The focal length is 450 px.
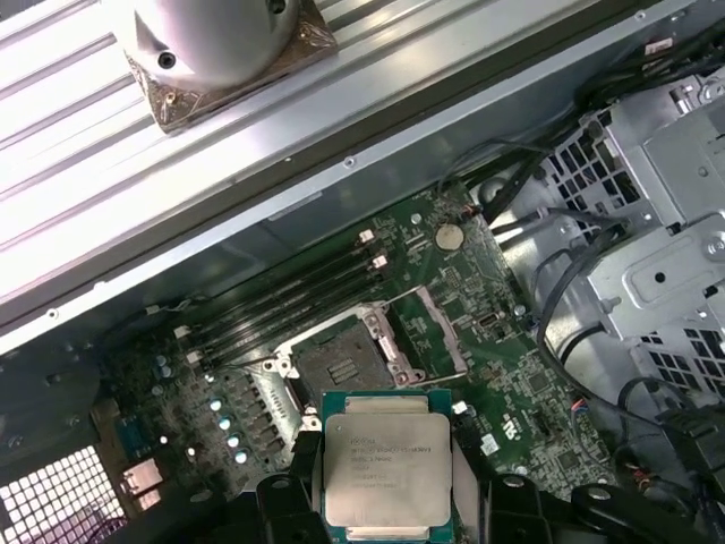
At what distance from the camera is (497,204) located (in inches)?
13.44

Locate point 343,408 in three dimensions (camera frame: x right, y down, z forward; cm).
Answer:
(-0.6, 4.5, 15.5)

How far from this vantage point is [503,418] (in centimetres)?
32.2

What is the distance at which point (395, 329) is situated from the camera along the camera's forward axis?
0.33 m

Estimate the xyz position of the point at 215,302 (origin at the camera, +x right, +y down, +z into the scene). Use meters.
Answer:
(-0.106, 0.018, 0.331)

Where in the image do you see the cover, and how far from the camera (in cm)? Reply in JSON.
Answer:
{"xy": [450, 336], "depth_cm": 32.1}

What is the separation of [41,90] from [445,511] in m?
0.44

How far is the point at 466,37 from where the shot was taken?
36.3cm

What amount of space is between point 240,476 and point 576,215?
307 millimetres

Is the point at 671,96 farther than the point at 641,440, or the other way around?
the point at 641,440

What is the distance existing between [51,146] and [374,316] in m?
0.30

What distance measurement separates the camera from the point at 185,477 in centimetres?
32.2

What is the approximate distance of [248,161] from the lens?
36.0cm

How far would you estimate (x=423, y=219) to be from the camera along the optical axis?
334mm

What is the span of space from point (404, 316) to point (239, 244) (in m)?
0.14

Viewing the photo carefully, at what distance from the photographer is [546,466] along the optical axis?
12.55 inches

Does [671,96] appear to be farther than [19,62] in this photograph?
No

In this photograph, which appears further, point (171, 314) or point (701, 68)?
point (171, 314)

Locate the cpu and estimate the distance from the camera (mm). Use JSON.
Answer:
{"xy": [385, 472], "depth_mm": 151}
